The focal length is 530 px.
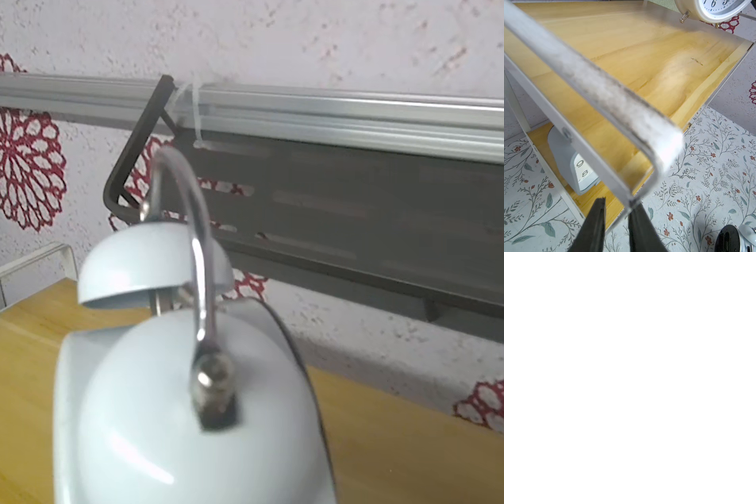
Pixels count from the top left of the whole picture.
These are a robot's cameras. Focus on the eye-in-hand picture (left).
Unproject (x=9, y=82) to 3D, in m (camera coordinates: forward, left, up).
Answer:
(0.568, 0.264, 0.168)

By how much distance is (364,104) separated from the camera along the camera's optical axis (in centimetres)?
36.8

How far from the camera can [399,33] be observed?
37.9 centimetres

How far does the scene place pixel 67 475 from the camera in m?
0.084

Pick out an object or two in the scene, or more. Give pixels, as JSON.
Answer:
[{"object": "twin-bell clock", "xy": [196, 471]}]

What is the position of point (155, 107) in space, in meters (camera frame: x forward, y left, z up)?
(0.424, 0.078, 0.105)

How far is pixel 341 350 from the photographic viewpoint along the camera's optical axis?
19.67 inches

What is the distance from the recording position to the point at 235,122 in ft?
1.385

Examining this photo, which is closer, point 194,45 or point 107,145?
point 194,45

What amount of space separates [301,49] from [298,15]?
0.022 metres

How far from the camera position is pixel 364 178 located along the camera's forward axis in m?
0.367

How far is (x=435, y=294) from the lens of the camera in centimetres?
27.2

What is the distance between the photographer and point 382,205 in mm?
352

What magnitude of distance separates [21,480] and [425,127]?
29.6cm

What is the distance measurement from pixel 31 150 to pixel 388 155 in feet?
1.499

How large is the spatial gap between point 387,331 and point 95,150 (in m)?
0.354
